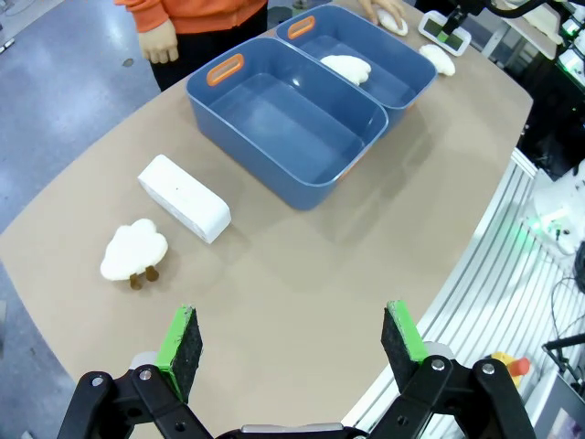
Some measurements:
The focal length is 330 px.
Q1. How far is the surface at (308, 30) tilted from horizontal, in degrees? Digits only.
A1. 84

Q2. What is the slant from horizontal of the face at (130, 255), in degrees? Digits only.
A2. 10

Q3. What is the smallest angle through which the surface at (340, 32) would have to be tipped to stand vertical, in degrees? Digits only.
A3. 3

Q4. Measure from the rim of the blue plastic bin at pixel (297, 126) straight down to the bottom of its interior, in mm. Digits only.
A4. 86

